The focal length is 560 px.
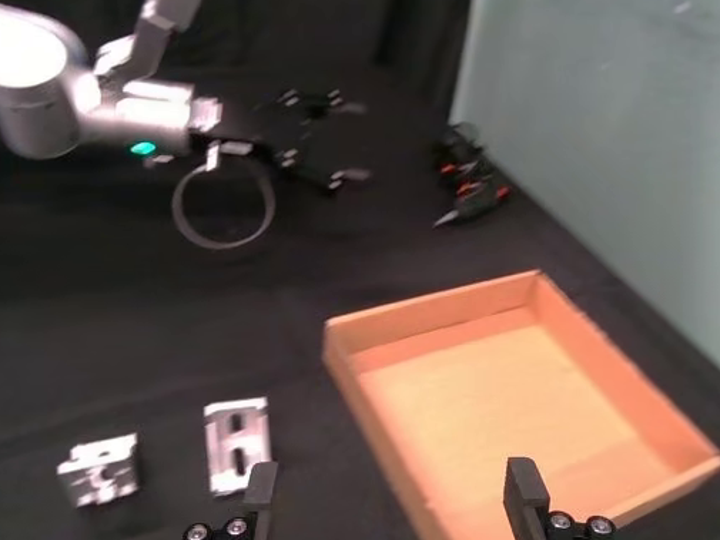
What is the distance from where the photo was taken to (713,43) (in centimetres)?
72.5

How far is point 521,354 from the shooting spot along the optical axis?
0.470 metres

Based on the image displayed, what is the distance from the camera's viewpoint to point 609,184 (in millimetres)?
911

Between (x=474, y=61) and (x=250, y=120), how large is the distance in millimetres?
859

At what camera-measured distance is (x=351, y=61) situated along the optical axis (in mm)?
915

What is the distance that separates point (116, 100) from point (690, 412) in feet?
1.678

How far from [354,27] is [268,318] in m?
0.689

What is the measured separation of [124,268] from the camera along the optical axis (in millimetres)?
479

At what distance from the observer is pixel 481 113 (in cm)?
119.8

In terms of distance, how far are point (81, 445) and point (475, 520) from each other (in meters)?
0.255

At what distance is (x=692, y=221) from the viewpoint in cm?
79.0

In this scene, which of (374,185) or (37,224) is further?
(374,185)

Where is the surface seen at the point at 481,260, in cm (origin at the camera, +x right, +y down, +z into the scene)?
(12.1, -1.0, 56.4)

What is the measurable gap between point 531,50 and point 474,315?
0.728 m

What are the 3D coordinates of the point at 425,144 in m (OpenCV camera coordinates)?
(0.085, -0.162, 0.733)

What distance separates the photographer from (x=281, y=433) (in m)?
0.378

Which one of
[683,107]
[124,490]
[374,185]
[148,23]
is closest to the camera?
[124,490]

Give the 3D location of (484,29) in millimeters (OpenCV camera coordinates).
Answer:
(250, -487, 1143)

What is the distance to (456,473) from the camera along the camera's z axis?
37.5 centimetres

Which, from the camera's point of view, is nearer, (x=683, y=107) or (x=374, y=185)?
(x=374, y=185)

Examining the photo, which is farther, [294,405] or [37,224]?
[37,224]

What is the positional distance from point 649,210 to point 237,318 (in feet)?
2.229

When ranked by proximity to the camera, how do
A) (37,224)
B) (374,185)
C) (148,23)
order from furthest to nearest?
(374,185), (37,224), (148,23)
